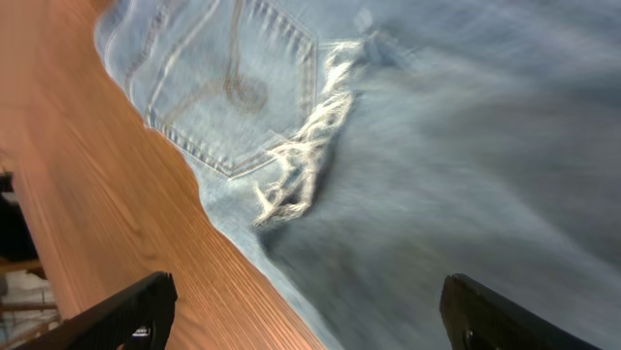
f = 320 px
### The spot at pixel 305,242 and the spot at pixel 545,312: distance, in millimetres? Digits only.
124

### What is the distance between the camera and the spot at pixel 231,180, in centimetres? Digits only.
22.4

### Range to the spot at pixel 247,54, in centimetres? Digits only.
22.8

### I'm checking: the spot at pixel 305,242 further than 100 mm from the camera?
yes

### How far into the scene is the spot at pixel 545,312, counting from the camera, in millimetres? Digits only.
140

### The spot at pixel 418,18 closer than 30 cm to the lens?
yes

